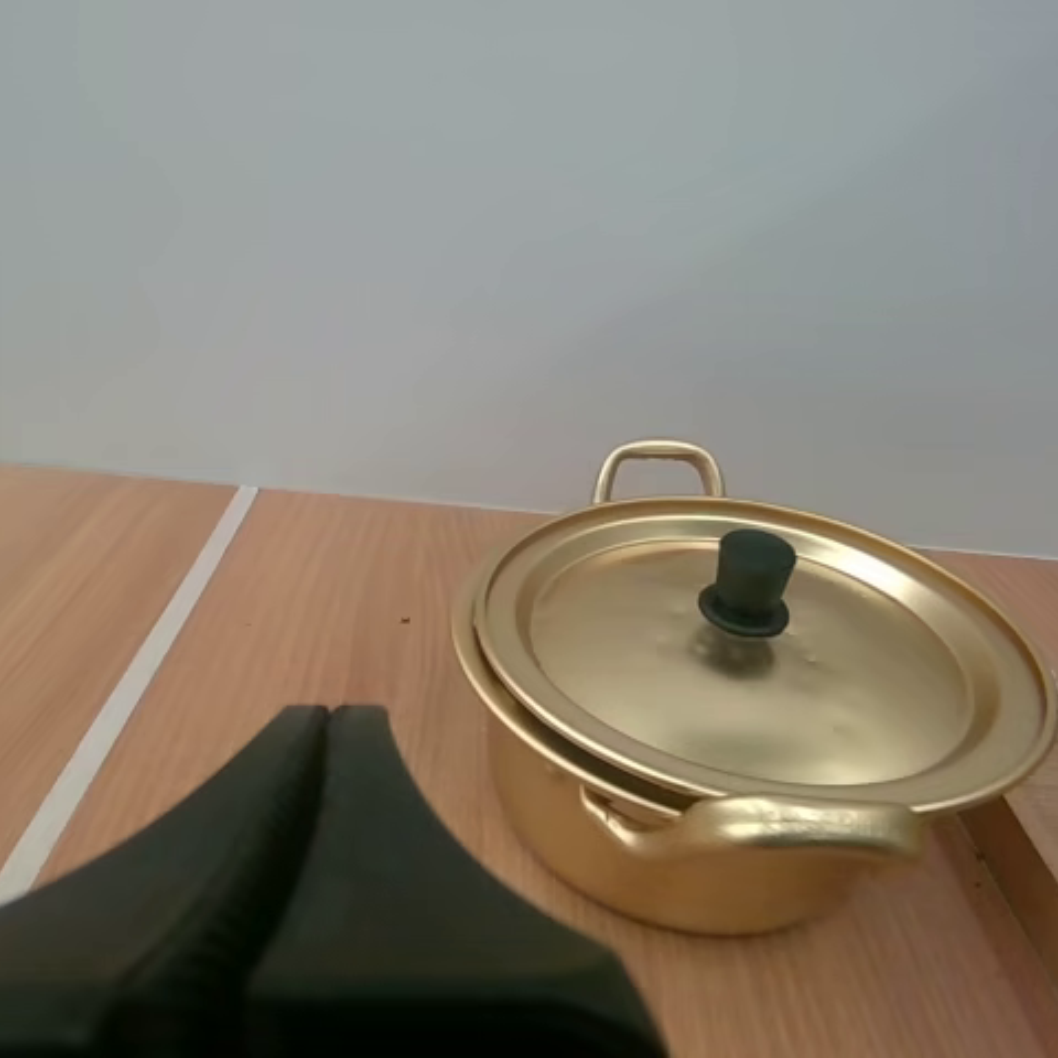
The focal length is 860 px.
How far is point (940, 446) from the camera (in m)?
0.450
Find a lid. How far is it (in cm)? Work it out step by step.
Location: (721, 644)
Endpoints: (518, 541), (1016, 782)
Apparent span = √((1016 − 518)² + (782 − 541)²) = 553 px
Real span ≈ 16.8 cm
Distance = focal length × real span / apparent span = 860 × 16.8 / 553 = 26.1 cm
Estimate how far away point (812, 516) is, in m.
0.328
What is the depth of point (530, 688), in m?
0.244
